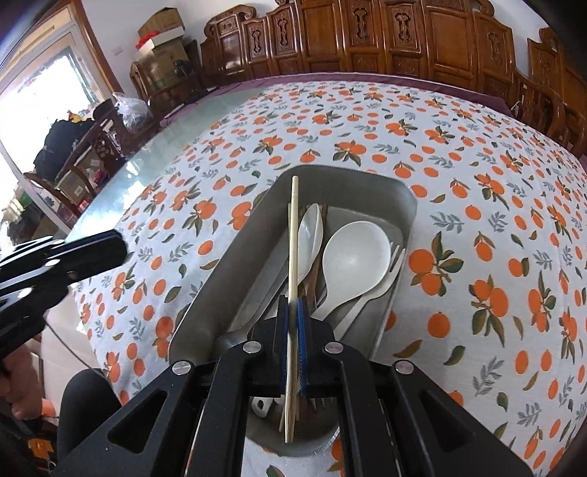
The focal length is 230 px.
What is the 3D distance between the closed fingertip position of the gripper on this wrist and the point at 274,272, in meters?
0.081

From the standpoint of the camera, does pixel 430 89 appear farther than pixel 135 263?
Yes

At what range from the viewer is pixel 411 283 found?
17.1 cm

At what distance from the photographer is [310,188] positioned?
220mm

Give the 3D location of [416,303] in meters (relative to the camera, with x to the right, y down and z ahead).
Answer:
(0.101, 0.046, 0.160)

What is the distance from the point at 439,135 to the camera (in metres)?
0.275

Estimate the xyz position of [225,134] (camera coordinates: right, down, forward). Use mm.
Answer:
(-144, -244, 430)

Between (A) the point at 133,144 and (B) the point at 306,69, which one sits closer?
(B) the point at 306,69

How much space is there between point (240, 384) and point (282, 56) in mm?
1574

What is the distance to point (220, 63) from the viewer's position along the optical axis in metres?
1.263

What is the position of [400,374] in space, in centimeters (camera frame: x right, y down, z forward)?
(3.7, 4.3, 6.2)

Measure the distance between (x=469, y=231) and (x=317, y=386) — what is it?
0.216m

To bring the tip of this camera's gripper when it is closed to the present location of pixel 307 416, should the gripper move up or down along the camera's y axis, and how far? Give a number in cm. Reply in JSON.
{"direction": "down", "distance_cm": 8.8}

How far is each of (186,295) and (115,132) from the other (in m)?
1.665

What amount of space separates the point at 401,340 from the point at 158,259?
29.0 centimetres

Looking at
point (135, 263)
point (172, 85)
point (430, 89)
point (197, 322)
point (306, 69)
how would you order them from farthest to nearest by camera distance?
point (172, 85) > point (306, 69) > point (430, 89) > point (135, 263) > point (197, 322)

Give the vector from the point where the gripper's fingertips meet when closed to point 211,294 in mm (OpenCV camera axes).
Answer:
(-61, -1, 30)

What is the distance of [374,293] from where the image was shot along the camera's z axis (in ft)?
0.554

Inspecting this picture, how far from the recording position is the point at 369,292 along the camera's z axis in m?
0.169

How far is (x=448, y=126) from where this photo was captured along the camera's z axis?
0.286 m

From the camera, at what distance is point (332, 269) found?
0.177 metres

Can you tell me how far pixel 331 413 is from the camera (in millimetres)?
130

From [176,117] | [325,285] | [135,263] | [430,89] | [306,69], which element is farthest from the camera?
[176,117]

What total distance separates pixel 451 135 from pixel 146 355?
52.3cm

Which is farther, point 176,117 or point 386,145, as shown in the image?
point 176,117

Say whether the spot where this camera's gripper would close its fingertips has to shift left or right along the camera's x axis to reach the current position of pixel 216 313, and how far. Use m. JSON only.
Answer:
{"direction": "left", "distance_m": 0.061}
